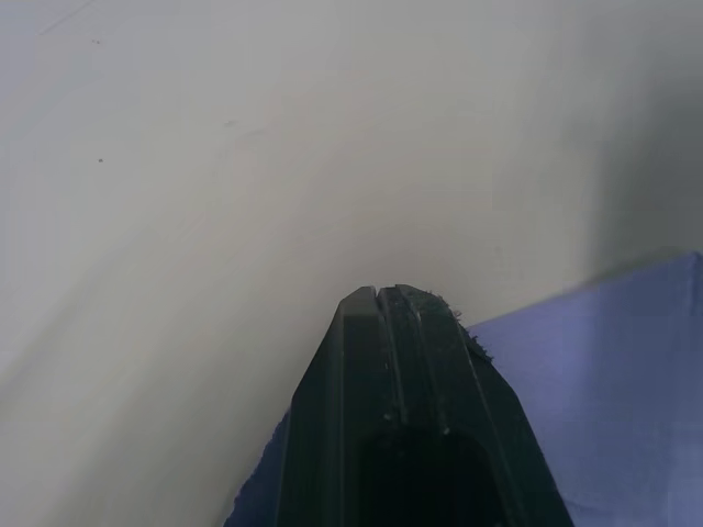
**Guess how far the spot at <427, 392> is from the lens. A rough figure will do.**
6 centimeters

**Camera-wise, the spot at <592, 269> or the spot at <483, 410>, which is closer?**
The spot at <483, 410>

**The spot at <568, 385> and the spot at <453, 424>: which one is nearer to the camera?**
The spot at <453, 424>

**Report the depth value at the spot at <457, 354>. A rough figure will do.**
6 centimeters

**dist the spot at <457, 354> to the spot at <427, 392>? A rough figure will do.**
1 centimeter

**Along the viewing direction, how far away is the spot at <291, 447>? A rough figure will do.**
6 centimeters

